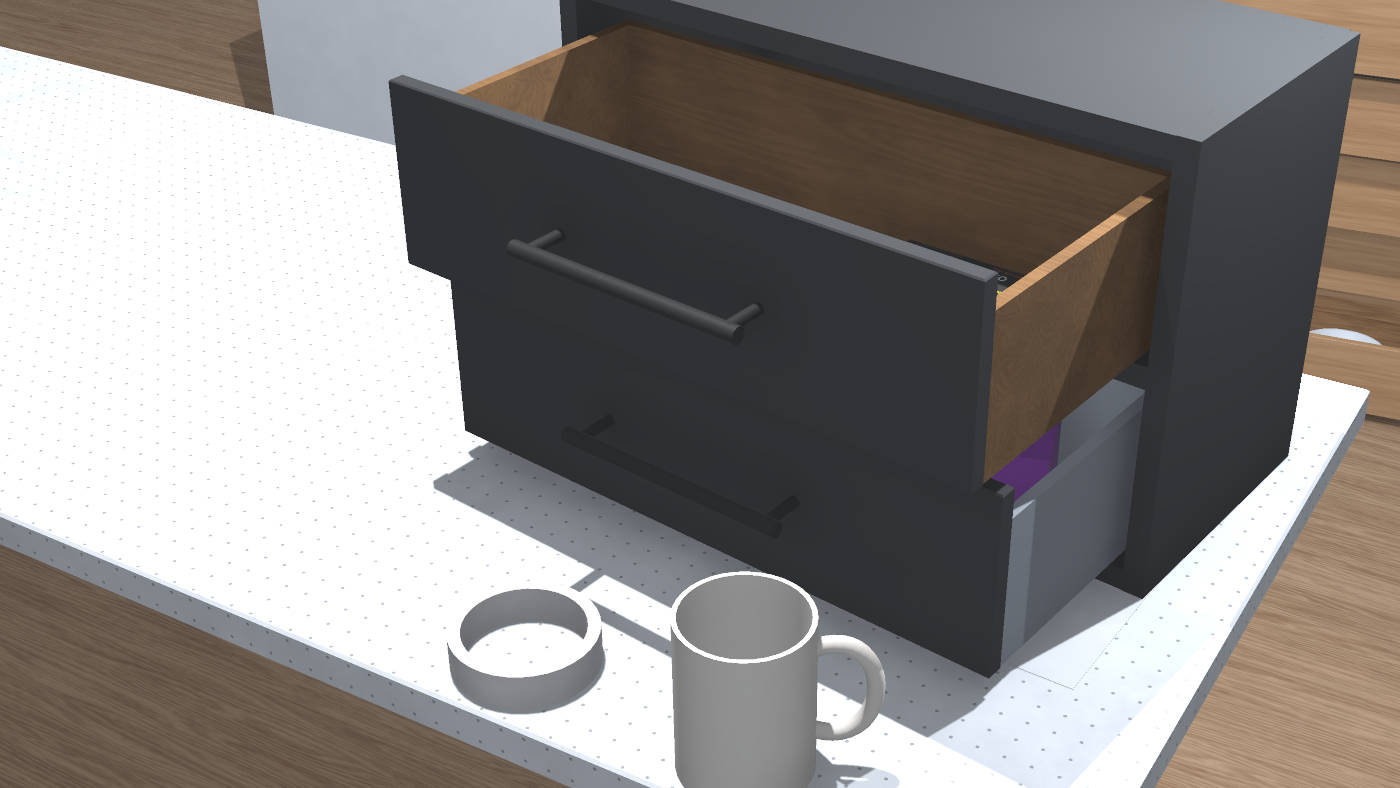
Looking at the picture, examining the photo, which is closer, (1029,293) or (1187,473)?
(1029,293)

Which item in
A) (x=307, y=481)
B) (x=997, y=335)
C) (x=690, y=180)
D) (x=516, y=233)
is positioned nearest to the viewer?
(x=997, y=335)

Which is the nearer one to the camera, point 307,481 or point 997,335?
point 997,335

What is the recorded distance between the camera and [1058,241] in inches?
44.78

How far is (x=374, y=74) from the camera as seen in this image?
275.2 centimetres

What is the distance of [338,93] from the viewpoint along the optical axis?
2.81 metres

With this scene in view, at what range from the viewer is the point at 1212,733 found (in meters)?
2.33

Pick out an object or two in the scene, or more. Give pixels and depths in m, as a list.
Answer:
- mug [760,697]: 0.973 m

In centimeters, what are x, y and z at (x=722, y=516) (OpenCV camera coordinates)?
(1.4, 7.6, 117.3)

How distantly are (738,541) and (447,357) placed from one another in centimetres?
36.5

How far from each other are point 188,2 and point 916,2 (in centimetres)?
384.9

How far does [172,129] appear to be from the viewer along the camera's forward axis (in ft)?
6.01

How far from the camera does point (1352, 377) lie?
2.90 metres

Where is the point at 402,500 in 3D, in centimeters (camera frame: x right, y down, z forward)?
(-20.2, 7.2, 127.5)

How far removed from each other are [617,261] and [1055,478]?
0.918ft

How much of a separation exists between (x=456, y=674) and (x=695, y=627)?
162mm

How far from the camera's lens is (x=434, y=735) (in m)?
2.35

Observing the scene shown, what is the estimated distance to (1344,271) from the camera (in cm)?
295.5
